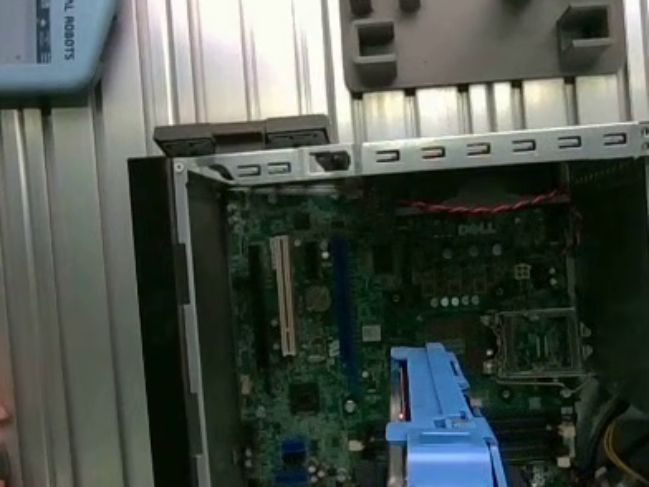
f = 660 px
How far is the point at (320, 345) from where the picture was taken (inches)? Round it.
19 in
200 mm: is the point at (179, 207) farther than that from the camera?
yes
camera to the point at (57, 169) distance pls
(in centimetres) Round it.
52 cm
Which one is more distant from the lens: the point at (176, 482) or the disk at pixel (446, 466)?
the point at (176, 482)
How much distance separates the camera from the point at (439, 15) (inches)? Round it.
19 in
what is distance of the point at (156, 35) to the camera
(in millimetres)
513 mm
